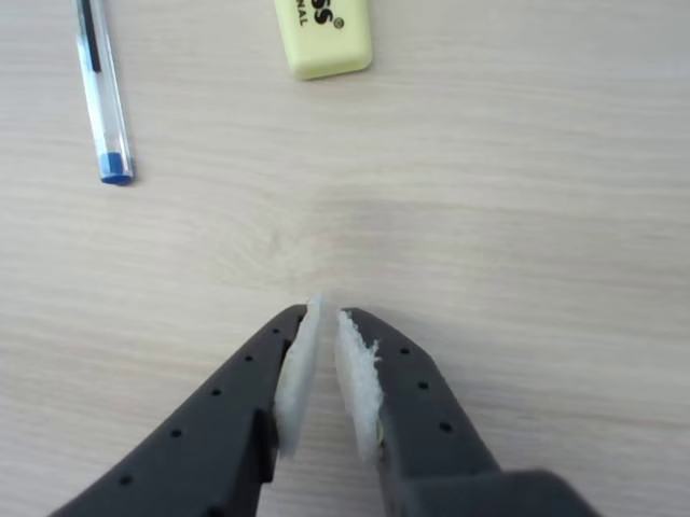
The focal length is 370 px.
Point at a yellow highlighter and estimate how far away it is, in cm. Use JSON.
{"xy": [325, 38], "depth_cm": 12.5}
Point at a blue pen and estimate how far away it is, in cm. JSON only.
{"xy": [102, 92], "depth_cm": 14.0}
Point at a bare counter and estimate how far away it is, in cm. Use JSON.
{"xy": [519, 215], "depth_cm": 12.8}
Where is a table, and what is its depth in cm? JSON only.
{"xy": [519, 193], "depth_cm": 12.8}
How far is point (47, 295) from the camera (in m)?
0.141
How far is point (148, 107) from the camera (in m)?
0.141
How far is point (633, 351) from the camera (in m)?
0.123
